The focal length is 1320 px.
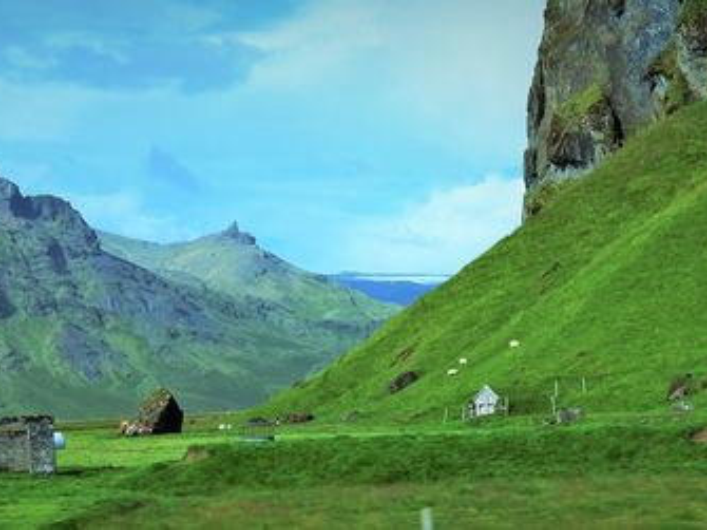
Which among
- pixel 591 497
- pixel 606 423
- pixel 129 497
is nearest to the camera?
pixel 591 497

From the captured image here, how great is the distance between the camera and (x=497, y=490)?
58.6 m

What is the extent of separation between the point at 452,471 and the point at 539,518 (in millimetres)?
17898

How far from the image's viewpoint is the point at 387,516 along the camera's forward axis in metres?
52.6

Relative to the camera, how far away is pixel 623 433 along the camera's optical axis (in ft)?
227

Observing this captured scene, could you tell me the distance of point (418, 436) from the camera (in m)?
76.1

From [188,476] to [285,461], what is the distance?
5.34 m

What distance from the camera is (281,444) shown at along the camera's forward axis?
246 ft

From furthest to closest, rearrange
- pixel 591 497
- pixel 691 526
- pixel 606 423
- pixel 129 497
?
pixel 606 423
pixel 129 497
pixel 591 497
pixel 691 526

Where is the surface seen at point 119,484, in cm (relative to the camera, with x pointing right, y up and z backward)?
(-1301, -1220, -7296)

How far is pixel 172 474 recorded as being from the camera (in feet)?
236

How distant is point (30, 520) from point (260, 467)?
57.0ft

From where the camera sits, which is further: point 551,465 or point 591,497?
point 551,465

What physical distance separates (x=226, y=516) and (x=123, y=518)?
487cm

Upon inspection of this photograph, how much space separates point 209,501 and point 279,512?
6803mm

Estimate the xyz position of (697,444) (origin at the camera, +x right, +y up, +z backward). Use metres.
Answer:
(16.96, -8.87, -66.41)

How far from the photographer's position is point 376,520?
169 ft

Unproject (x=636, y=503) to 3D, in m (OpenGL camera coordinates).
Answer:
(10.83, -9.15, -51.45)

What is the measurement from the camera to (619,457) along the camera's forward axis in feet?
218

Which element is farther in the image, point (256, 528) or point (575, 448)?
point (575, 448)

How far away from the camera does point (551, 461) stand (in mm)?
67401

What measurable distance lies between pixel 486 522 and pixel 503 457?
64.4 ft

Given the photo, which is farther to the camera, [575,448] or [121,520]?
[575,448]
